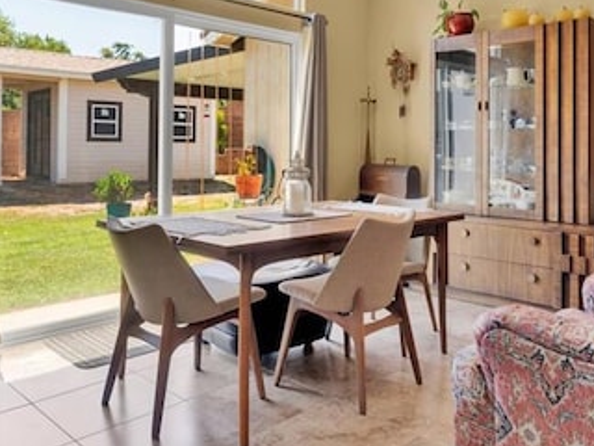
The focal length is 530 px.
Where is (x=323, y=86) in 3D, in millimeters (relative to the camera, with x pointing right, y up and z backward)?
(237, 1158, -4383)

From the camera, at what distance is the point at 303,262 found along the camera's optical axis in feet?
11.3

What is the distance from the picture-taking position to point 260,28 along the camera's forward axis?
4137mm

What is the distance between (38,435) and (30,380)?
0.61 m

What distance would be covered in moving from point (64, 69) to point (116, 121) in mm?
471

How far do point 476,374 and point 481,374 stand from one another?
2 cm

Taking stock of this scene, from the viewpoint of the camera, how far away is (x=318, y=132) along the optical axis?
4.37 metres

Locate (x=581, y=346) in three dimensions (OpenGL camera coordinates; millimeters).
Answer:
(705, -301, -1292)

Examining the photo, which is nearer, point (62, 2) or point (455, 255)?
point (62, 2)

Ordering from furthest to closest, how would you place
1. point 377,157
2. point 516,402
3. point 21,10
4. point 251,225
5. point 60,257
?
point 377,157 > point 60,257 > point 21,10 > point 251,225 > point 516,402

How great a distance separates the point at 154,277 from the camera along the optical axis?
2.14 meters

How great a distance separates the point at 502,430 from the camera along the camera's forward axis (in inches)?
58.8

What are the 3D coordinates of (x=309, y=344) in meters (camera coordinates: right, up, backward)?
(0.08, -0.67, -3.12)

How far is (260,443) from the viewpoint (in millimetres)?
2174

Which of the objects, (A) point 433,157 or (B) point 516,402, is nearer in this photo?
(B) point 516,402

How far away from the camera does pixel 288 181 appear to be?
2.81 m

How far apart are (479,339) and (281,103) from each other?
3342mm

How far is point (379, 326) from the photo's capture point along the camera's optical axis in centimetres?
243

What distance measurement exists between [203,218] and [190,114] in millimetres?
1380

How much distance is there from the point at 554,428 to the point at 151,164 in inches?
123

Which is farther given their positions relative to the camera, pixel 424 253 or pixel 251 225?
pixel 424 253

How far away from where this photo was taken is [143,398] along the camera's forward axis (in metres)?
2.60

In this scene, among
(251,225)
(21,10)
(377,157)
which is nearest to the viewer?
(251,225)
